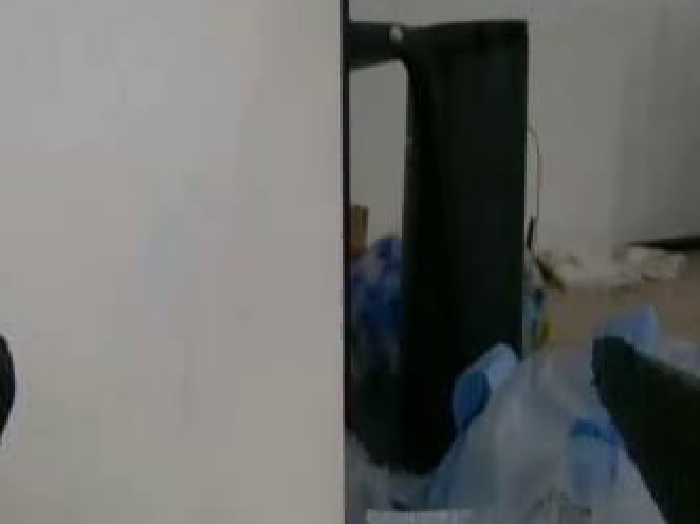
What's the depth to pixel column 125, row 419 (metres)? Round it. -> Roughly 0.50 metres
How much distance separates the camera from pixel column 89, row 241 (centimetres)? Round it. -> Roughly 48 centimetres
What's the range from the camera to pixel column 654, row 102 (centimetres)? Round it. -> Roughly 327 centimetres
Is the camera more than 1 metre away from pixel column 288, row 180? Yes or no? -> No
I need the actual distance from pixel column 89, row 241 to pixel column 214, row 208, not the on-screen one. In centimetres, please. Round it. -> Roughly 10 centimetres
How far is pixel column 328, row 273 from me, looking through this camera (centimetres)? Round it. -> Roughly 59 centimetres
